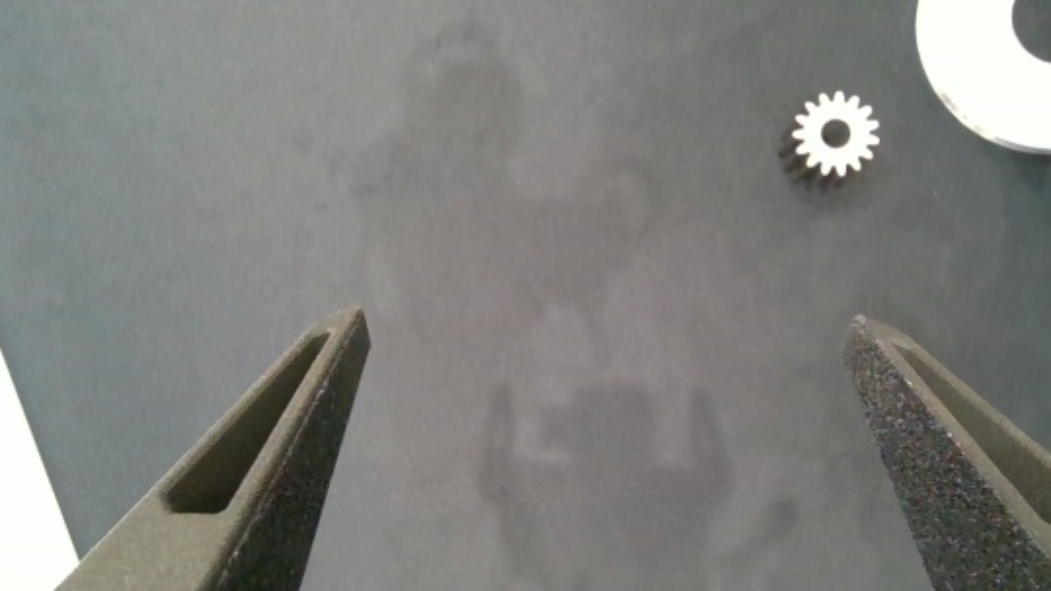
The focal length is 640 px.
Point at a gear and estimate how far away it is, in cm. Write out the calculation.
Pixel: (833, 135)
Opposite edges: (821, 178), (847, 100)
Apparent size = √((847 - 821)² + (178 - 100)²) = 82 px
True size ≈ 4.2 cm
Depth = focal length · true size / apparent size = 640 · 4.2 / 82 = 32.8 cm
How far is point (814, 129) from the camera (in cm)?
31.9
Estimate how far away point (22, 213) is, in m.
0.361
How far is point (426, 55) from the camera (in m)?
0.353
